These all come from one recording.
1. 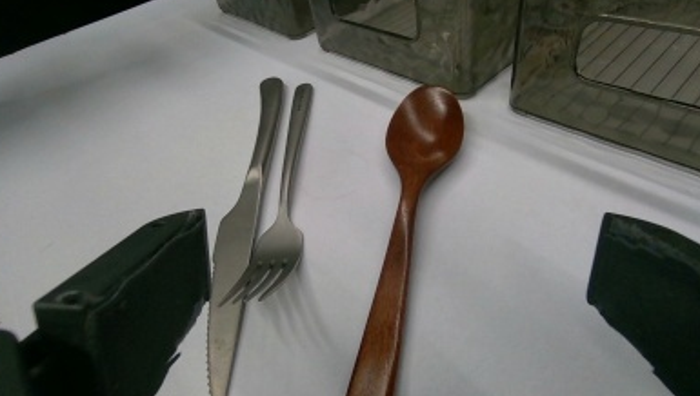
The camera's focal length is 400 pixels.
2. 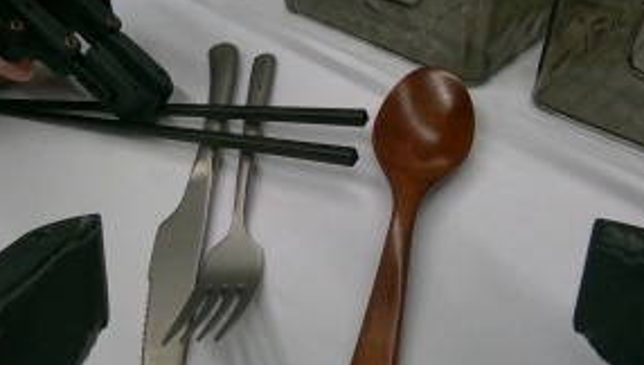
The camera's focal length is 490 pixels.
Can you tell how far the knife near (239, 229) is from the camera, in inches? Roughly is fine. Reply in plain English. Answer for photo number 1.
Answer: 8 in.
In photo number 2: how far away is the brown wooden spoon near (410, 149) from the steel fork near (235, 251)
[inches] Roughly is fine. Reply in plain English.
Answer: Best guess: 3 in.
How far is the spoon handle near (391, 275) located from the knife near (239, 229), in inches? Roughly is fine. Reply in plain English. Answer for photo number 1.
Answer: 3 in
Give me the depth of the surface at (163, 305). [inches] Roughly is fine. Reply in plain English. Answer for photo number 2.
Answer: Maybe 7 in.
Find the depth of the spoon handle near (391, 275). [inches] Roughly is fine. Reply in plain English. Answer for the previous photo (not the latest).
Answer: Somewhere near 6 in.
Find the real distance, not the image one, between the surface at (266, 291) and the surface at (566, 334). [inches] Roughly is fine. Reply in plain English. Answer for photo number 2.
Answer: 4 in or so.
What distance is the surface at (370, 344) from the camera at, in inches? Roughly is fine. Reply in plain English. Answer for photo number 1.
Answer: About 6 in.
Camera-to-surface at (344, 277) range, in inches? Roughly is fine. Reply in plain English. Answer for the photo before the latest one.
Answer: About 7 in from the camera.
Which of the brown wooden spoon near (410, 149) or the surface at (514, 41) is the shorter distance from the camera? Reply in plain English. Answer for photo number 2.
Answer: Should be the brown wooden spoon near (410, 149).
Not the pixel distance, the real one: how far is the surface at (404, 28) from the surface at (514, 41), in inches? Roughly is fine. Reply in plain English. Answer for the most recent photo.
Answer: Around 2 in.
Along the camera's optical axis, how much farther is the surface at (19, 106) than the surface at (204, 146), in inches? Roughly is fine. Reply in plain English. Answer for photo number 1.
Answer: Roughly 4 in.
